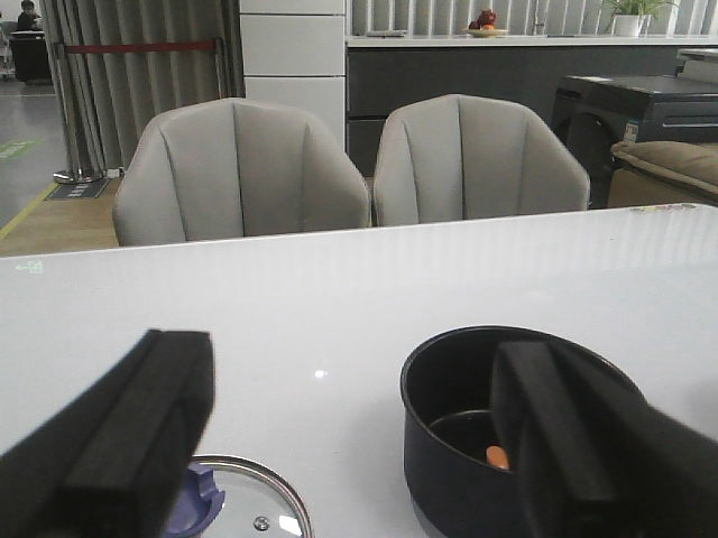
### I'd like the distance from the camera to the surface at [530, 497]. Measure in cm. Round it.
9 cm

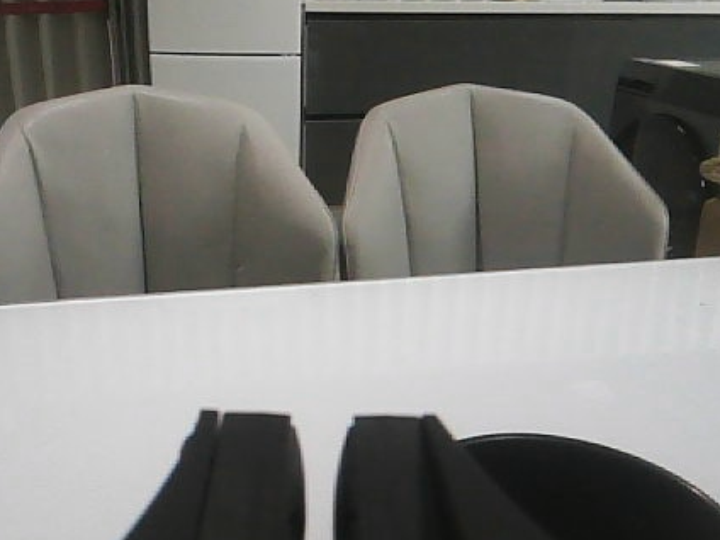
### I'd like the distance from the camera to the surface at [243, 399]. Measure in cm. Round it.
67 cm

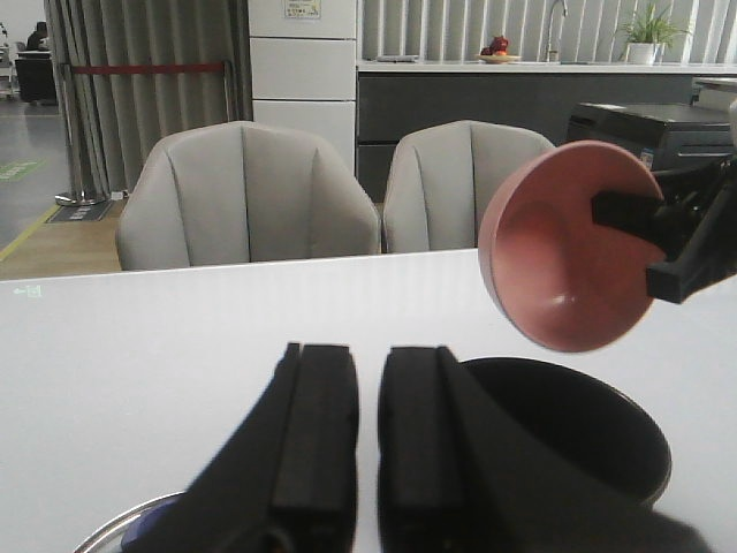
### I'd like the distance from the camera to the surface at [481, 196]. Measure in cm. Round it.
126 cm

